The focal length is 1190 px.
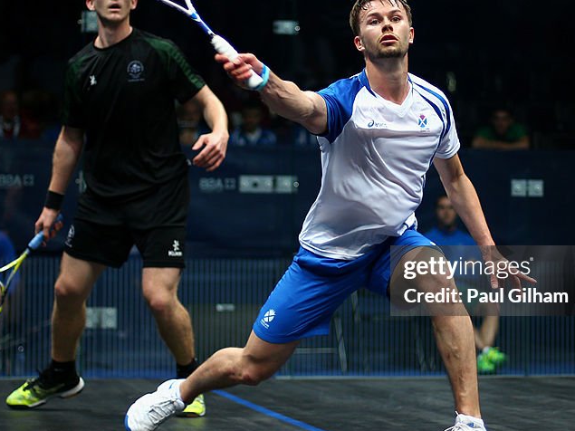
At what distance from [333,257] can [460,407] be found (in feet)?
1.75

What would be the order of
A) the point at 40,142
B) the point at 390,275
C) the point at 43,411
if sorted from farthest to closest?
the point at 40,142, the point at 43,411, the point at 390,275

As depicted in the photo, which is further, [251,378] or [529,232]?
[529,232]

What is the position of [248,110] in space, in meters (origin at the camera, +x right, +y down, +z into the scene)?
(-0.21, -0.57, 6.51)

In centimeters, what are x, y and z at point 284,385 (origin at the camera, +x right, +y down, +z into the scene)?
(-1, 80, 563)

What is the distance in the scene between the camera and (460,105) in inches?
254

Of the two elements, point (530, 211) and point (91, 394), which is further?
point (530, 211)

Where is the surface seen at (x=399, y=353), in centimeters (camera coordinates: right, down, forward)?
(58, 71, 617)

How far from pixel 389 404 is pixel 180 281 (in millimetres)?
1674

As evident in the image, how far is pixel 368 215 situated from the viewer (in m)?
3.27

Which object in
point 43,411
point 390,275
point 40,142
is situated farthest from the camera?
point 40,142

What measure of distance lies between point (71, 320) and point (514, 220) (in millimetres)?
2894

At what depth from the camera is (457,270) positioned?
6242 mm

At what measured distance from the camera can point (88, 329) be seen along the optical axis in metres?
6.02

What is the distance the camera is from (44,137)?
620 centimetres

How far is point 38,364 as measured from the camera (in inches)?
234

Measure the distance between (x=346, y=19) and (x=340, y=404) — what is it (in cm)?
238

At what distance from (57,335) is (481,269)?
271cm

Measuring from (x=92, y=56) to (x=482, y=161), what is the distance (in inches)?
107

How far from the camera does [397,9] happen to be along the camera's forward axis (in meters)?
3.21

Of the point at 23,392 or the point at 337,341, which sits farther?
the point at 337,341

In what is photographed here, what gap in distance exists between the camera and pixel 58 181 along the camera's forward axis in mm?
4366

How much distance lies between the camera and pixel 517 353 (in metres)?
6.24
